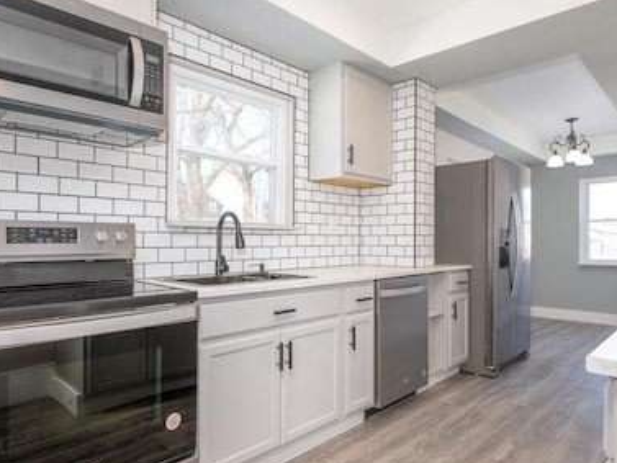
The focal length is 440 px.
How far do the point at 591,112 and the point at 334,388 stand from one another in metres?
4.56

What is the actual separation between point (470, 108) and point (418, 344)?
2.77 m

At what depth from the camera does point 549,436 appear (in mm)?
2529

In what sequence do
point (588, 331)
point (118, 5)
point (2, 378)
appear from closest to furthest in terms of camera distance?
point (2, 378), point (118, 5), point (588, 331)

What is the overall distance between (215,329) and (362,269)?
1484 mm

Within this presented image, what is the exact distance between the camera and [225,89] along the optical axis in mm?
2726

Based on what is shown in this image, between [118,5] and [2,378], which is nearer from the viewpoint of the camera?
[2,378]

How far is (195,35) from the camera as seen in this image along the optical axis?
2.52 m

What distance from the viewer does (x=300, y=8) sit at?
8.16 feet

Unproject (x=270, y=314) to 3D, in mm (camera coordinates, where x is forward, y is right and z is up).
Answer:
(2084, -179, -398)

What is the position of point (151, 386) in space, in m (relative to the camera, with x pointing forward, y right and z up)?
(1.57, -0.56, -0.56)

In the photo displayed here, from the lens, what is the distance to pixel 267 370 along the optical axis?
6.79 feet

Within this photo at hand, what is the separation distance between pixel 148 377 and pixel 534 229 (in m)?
6.32

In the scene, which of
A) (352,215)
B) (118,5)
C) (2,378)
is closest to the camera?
(2,378)

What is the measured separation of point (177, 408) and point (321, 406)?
935 mm

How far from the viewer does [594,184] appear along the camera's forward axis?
19.7 feet

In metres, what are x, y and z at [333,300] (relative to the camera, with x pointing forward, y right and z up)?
(2.41, 0.14, -0.38)

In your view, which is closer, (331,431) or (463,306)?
(331,431)

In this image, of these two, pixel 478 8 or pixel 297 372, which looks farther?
pixel 478 8

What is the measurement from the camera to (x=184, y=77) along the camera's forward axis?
250cm

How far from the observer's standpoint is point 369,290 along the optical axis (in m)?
2.65

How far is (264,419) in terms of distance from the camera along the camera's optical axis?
2054mm

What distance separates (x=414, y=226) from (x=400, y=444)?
160 centimetres
